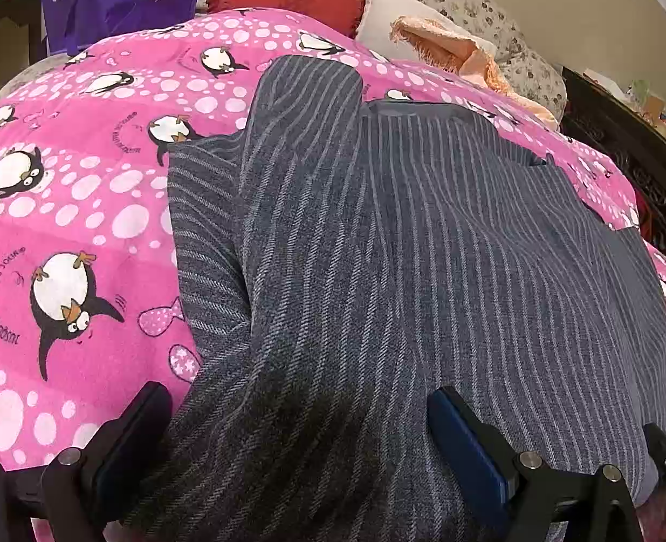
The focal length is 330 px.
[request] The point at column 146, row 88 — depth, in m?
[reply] Approx. 0.217 meters.
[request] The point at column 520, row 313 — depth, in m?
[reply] Approx. 0.147 meters.
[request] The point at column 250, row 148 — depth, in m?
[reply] Approx. 0.138 meters.
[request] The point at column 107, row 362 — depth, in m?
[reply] Approx. 0.097 meters.
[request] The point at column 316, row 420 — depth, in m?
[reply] Approx. 0.089 meters.
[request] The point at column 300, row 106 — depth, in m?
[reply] Approx. 0.172 meters.
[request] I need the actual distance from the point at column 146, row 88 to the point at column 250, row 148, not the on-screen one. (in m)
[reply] Approx. 0.173 meters.
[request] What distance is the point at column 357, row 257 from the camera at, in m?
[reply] Approx. 0.122 meters.
